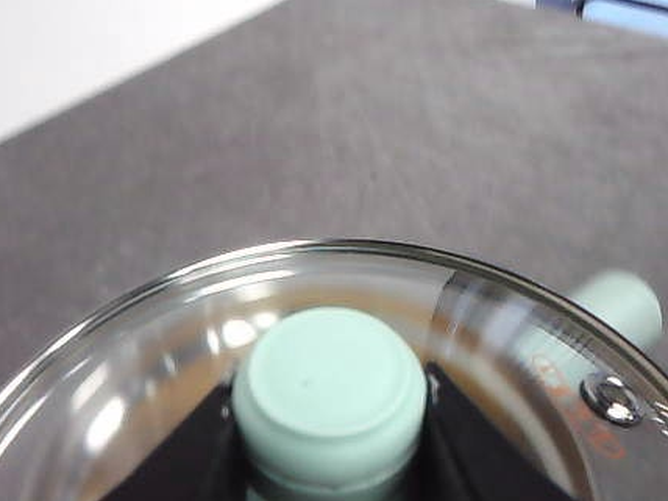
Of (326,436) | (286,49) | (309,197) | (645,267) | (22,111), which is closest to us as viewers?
(326,436)

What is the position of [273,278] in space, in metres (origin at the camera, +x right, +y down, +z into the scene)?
(-0.016, 0.007, 0.186)

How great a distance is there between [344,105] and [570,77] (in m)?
0.22

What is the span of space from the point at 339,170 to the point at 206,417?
0.47 m

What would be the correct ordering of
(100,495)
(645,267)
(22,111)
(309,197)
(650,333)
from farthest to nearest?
1. (22,111)
2. (309,197)
3. (645,267)
4. (650,333)
5. (100,495)

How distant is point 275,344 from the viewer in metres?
0.11

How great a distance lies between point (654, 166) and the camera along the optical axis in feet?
1.82

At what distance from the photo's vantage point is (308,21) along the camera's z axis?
774 millimetres

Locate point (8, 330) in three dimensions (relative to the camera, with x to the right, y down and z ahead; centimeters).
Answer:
(-19.8, 4.8, 43.6)

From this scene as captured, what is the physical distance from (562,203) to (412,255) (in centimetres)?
36.3

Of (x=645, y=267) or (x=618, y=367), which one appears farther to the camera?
(x=645, y=267)

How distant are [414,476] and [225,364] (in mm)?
77

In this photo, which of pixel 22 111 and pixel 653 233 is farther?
pixel 22 111

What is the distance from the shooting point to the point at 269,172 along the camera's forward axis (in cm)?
55.9

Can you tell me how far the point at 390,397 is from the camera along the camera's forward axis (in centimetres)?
10.5

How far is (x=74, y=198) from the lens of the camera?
1.755 feet

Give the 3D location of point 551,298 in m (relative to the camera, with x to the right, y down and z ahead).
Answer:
(0.055, 0.012, 0.180)

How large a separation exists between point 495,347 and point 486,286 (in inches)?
0.66

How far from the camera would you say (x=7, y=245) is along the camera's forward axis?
496mm

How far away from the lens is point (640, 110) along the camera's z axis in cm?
61.8

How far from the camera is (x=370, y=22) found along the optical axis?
0.77 meters

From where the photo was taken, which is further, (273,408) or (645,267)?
(645,267)

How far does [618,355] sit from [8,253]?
0.43m
